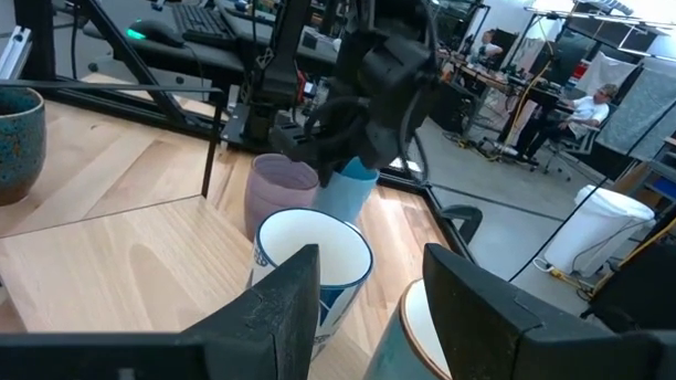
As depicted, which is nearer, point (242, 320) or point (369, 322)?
point (242, 320)

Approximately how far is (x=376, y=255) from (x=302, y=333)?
0.470 m

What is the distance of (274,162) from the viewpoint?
1.522 feet

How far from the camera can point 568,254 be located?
2.504 metres

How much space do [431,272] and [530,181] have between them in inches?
184.33

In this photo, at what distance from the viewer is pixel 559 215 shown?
3510 millimetres

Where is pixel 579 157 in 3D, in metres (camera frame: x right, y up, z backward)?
(3.311, 0.447, -4.828)

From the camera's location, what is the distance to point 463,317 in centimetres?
7.9

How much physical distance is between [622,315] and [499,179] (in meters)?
2.136

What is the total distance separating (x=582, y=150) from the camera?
4.760m

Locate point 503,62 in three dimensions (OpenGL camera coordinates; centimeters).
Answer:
(214.6, 165.6, -461.2)

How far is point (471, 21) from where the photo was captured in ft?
15.938

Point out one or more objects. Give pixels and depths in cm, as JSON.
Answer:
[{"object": "blue mug", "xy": [350, 193], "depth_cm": 50.1}]

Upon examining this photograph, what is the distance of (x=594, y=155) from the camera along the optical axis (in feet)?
15.410

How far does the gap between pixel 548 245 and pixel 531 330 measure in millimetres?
3051

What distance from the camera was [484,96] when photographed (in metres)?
4.571

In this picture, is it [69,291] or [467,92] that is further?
[467,92]

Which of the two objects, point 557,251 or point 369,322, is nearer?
point 369,322
